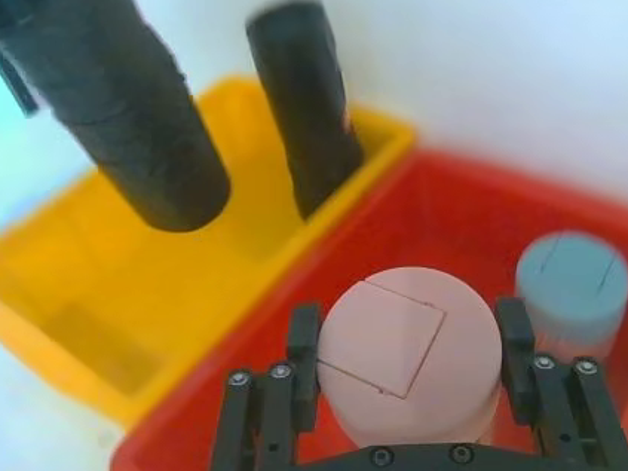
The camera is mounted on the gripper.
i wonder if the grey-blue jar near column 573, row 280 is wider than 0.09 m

No

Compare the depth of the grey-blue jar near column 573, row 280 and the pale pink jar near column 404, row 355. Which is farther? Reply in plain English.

I think the grey-blue jar.

